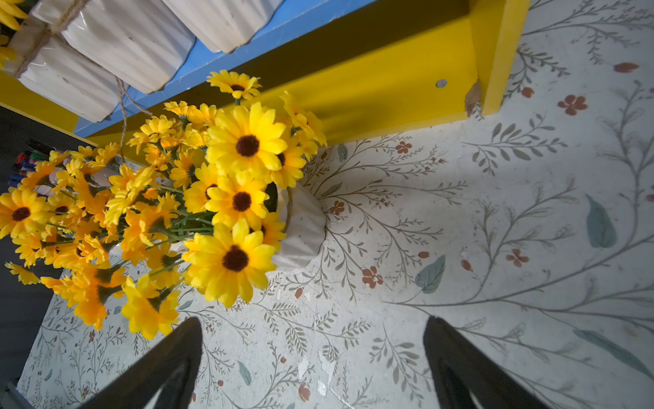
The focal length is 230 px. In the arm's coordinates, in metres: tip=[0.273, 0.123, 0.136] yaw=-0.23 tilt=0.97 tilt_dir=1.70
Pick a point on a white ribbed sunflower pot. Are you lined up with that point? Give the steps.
White ribbed sunflower pot: pixel (305, 233)
Spot straight below the gripper: (385, 321)
Gap right in the picture ≈ -0.057 m
Gap up in the picture ≈ 0.069 m
Picture right, in the arm's axes = (cos(yaw), sin(yaw)) = (cos(-0.23), sin(-0.23)) = (0.974, -0.228)
Picture up, in the arm's axes = (-sin(yaw), cos(yaw)) = (0.228, 0.974)
Move = gap right * picture right + gap up * picture up = -0.057 * (0.974, -0.228) + 0.069 * (0.228, 0.974) = (-0.040, 0.080) m
Goal = tip + move = (0.273, 0.123) + (-0.040, 0.080) = (0.233, 0.203) m
Length of the move = sqrt((-0.040)^2 + 0.080^2) = 0.089 m
Lined up (within 0.02 m)? 0.089 >= 0.02, so no
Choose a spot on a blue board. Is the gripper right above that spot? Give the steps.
Blue board: pixel (300, 16)
Spot straight below the gripper: (385, 321)
Gap right in the picture ≈ -0.003 m
Gap up in the picture ≈ 0.170 m
Picture right, in the arm's axes = (cos(yaw), sin(yaw)) = (cos(-0.23), sin(-0.23)) = (0.974, -0.228)
Picture up, in the arm's axes = (-sin(yaw), cos(yaw)) = (0.228, 0.974)
Move = gap right * picture right + gap up * picture up = -0.003 * (0.974, -0.228) + 0.170 * (0.228, 0.974) = (0.036, 0.166) m
Goal = tip + move = (0.273, 0.123) + (0.036, 0.166) = (0.309, 0.289) m
Length of the move = sqrt(0.036^2 + 0.166^2) = 0.170 m
Lined up (within 0.02 m)? 0.170 >= 0.02, so no
